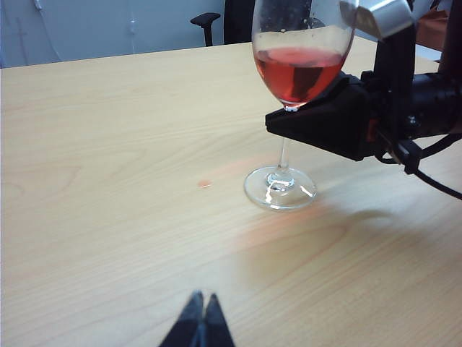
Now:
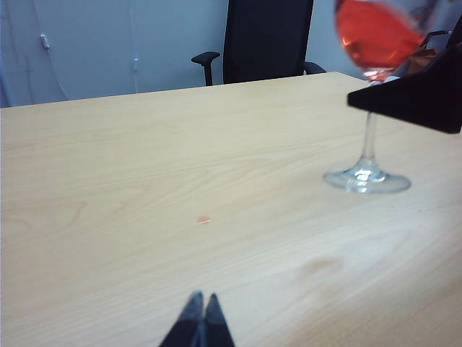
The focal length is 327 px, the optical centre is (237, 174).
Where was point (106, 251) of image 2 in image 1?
[102, 215]
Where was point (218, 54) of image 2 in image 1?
[218, 15]
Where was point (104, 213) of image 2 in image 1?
[100, 177]
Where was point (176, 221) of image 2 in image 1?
[175, 186]
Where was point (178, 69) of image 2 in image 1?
[177, 31]
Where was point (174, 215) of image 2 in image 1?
[172, 180]
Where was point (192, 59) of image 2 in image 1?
[191, 21]
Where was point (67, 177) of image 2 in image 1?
[61, 140]
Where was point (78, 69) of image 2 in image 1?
[72, 31]
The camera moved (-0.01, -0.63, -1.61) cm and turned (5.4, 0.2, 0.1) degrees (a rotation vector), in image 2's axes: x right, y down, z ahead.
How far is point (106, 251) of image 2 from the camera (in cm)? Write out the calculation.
Same point in image 1: (102, 215)
Lens distortion: small
Corrected for the turn = (102, 215) rotated by (-5.4, -0.2, -0.1) degrees = (99, 247)
Disparity in x = 99 - 106 = -7 px, too small to triangulate
Depth ≈ 31.3 cm
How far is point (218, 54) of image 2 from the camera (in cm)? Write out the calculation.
Same point in image 1: (218, 15)
Lens distortion: small
Corrected for the turn = (218, 15) rotated by (-5.4, -0.2, -0.1) degrees = (217, 52)
Disparity in y = 52 - 54 = -2 px, too small to triangulate
Depth ≈ 200.3 cm
